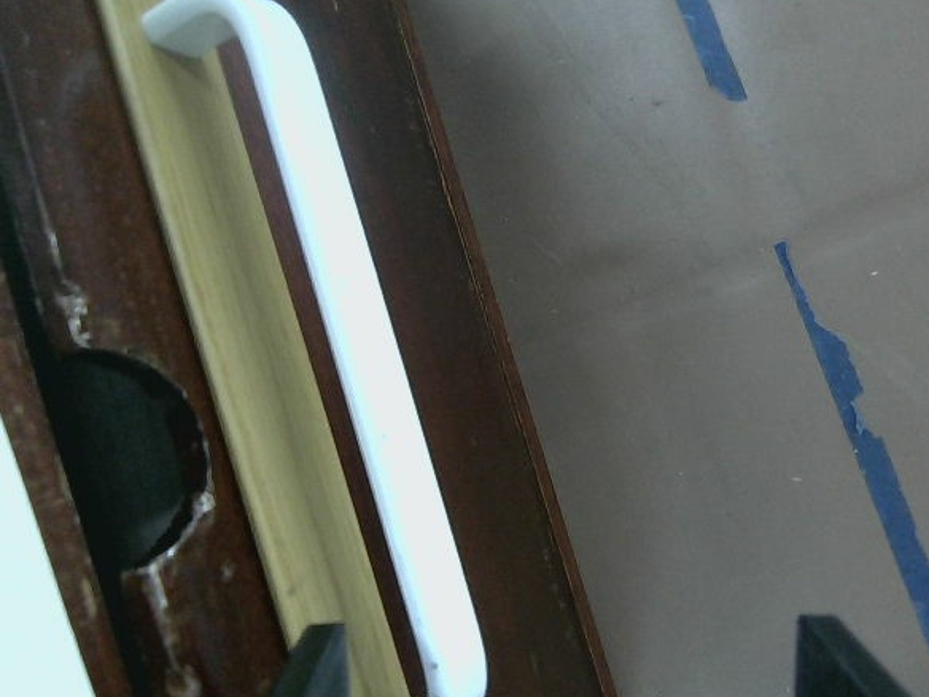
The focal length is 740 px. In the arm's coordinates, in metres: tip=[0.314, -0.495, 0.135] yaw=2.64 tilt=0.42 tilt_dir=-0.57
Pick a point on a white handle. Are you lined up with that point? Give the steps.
White handle: pixel (196, 19)
Spot straight below the gripper: (690, 488)
Offset right in the picture ≈ -0.070 m
Offset up in the picture ≈ 0.132 m
Picture right, in the arm's axes = (cos(yaw), sin(yaw)) = (cos(2.64), sin(2.64)) = (-0.877, 0.481)
Picture up, in the arm's axes = (-sin(yaw), cos(yaw)) = (-0.481, -0.877)
Move = offset right * picture right + offset up * picture up = -0.070 * (-0.877, 0.481) + 0.132 * (-0.481, -0.877) = (-0.002, -0.149) m
Target = tip + move = (0.314, -0.495) + (-0.002, -0.149) = (0.312, -0.644) m
Length of the move = sqrt((-0.002)^2 + (-0.149)^2) = 0.149 m
Lined up (within 0.02 m)? 0.149 >= 0.02, so no
